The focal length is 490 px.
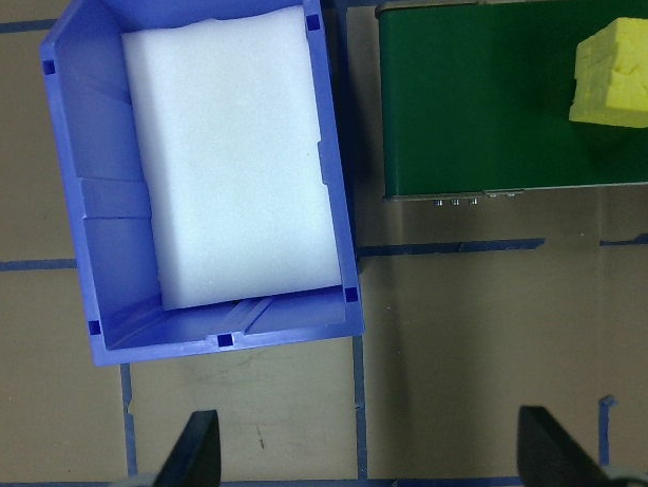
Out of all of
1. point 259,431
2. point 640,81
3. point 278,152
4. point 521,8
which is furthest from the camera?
point 259,431

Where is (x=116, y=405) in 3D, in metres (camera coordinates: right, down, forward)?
(-0.220, 0.171, 0.520)

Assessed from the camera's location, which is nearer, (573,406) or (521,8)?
(521,8)

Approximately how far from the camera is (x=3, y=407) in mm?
530

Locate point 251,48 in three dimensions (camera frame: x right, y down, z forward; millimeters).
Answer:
(-65, -176, 442)

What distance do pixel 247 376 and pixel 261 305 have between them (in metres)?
0.11

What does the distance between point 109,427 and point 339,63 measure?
44.5 cm

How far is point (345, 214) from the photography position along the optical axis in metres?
0.34

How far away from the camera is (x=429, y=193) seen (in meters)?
0.40

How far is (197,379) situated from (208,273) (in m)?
0.13

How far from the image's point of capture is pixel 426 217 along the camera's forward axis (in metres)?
0.48

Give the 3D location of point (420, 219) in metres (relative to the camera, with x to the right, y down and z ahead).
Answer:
(0.094, -0.024, 0.477)

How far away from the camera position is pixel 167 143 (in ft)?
1.48

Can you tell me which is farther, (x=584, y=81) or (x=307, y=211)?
(x=307, y=211)

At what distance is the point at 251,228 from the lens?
0.45 metres

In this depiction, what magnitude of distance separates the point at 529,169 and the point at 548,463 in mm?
317

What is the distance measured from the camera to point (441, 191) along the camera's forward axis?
40.3cm

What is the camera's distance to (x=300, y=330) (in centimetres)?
35.5

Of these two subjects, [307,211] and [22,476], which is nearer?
[307,211]

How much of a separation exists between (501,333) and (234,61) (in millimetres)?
362

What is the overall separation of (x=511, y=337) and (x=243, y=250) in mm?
275

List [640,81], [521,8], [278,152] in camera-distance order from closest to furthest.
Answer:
[640,81] < [521,8] < [278,152]

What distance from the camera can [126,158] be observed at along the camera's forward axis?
430mm
